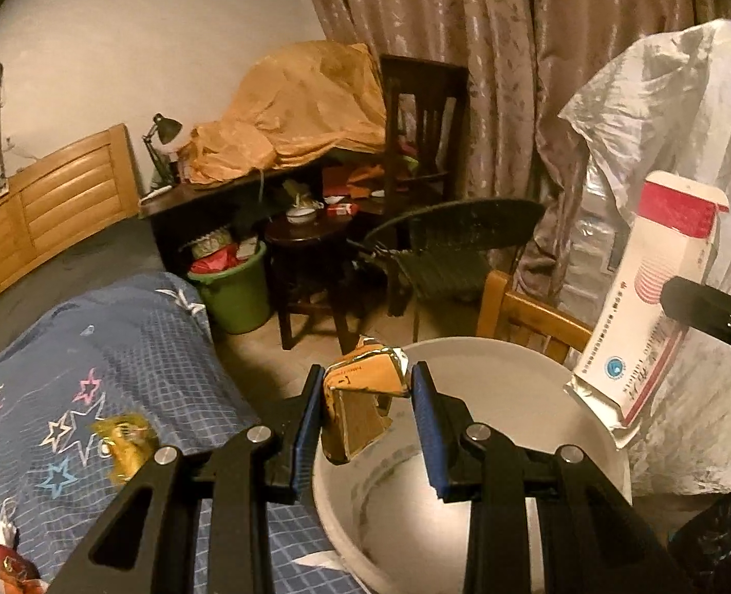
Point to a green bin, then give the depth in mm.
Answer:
(236, 293), 1135 mm

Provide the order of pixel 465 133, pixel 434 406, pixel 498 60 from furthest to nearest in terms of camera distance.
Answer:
pixel 465 133 > pixel 498 60 > pixel 434 406

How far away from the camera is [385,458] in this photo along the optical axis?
357mm

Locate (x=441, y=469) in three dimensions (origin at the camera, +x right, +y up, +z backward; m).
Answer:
(0.019, -0.043, -0.068)

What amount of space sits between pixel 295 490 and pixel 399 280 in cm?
125.5

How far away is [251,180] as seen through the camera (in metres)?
1.045

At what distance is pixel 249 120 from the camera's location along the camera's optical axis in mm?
1261

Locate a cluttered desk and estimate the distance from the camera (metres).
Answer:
(202, 201), 1.108 metres

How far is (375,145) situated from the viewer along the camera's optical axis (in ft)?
3.532

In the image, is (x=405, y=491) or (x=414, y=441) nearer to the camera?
(x=405, y=491)

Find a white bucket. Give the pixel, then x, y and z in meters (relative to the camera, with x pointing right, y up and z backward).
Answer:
(500,370), at (0.142, -0.077, -0.303)

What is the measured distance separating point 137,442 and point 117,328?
33.5cm

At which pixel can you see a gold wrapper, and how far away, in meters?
[124, 441], 0.197 meters

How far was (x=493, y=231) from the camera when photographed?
693 millimetres

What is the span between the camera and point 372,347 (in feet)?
0.380

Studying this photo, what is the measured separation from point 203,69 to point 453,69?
1408 mm

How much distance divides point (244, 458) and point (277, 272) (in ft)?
3.904

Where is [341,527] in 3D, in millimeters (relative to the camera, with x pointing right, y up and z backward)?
(-16, -152, -167)

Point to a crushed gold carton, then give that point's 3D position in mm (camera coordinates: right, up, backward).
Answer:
(362, 406), at (-1, -42, -115)

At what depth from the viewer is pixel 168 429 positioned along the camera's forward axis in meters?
0.246

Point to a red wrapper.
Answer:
(11,570)

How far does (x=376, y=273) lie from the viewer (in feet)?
4.742

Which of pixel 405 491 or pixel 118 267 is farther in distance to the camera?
pixel 118 267
